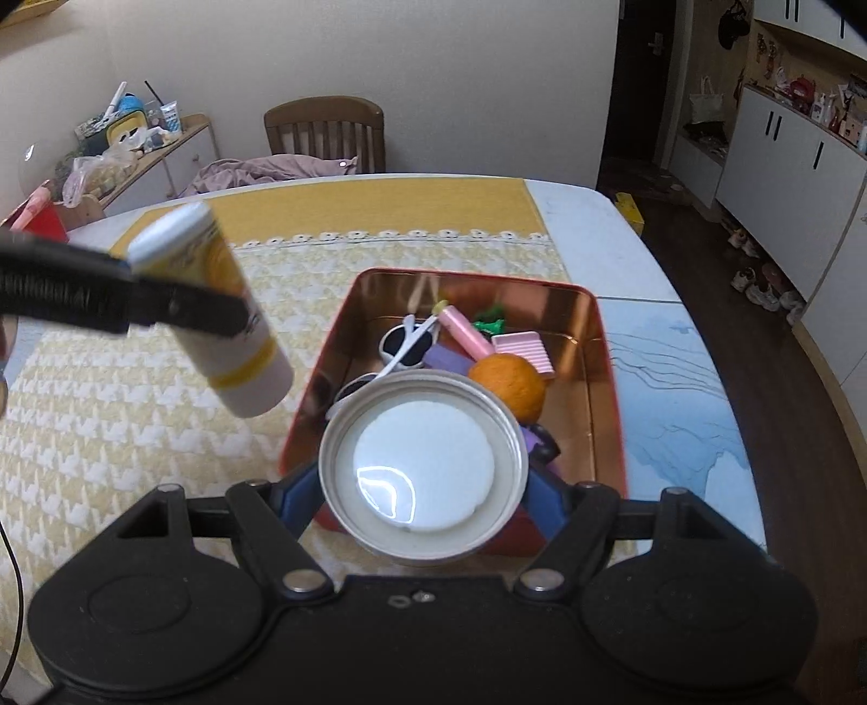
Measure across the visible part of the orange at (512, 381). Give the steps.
Real span ≈ 4.6 cm
Endpoints: (486, 358), (542, 408)
Apparent span = √((542 - 486)² + (408 - 358)²) = 75 px
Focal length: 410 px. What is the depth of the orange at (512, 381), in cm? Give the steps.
Distance = focal length × real span / apparent span = 410 × 4.6 / 75 = 25.1 cm
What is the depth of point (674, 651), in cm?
3.6
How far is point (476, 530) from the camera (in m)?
0.115
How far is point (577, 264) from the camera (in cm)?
40.6
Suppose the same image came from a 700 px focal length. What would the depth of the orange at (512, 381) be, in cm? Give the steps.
Distance = focal length × real span / apparent span = 700 × 4.6 / 75 = 42.9 cm
